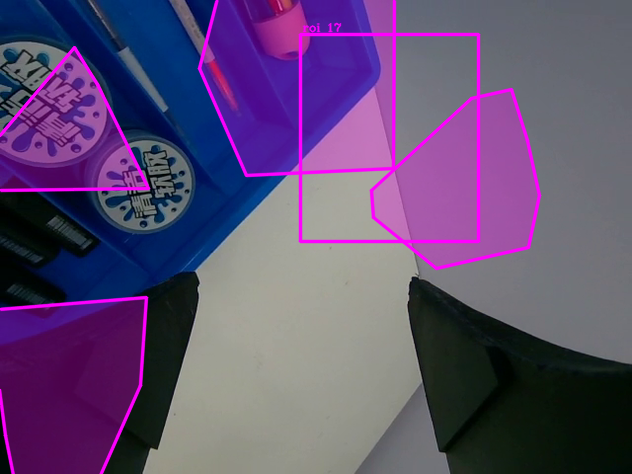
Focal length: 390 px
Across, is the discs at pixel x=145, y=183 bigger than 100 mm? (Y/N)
N
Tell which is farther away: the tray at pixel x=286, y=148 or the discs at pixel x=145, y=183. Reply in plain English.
Comparing the tray at pixel x=286, y=148 with the discs at pixel x=145, y=183, the object at greater depth is the tray.
